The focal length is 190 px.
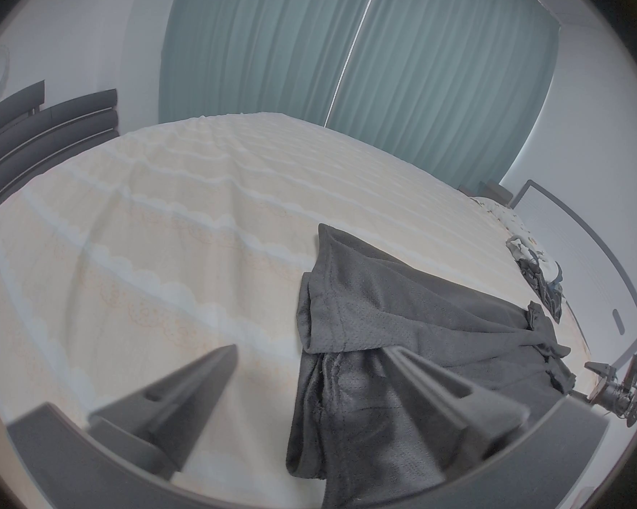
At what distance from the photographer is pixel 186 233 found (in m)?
0.131

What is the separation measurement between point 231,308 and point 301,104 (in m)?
1.623

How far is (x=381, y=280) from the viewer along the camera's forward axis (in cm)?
14.1

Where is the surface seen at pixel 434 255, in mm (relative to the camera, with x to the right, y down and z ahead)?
(175, 1, 258)

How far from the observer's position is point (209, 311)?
9.9 cm

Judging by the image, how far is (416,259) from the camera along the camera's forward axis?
0.229 metres

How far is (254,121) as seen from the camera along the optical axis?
23.19 inches

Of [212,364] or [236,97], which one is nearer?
[212,364]

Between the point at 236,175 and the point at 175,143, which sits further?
the point at 175,143

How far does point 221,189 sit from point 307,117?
1.468 meters

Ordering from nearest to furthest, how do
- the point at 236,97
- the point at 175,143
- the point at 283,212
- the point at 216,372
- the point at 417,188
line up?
the point at 216,372 → the point at 283,212 → the point at 175,143 → the point at 417,188 → the point at 236,97

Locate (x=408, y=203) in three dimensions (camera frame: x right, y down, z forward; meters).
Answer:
(0.198, -0.111, 0.385)

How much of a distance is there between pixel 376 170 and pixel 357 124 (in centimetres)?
107.4

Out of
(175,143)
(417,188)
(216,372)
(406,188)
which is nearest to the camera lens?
(216,372)

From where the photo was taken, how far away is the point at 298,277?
5.62 inches

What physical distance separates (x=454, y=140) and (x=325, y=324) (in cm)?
185.4

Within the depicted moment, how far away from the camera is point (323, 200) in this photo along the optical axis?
25.3 centimetres

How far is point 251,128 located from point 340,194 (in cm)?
42.1

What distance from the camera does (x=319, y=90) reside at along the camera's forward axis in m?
1.118

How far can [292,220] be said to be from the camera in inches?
7.68

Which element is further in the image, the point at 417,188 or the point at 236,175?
the point at 417,188

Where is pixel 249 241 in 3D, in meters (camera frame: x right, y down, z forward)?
(-0.058, -0.011, 0.151)

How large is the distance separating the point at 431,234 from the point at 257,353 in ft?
1.089
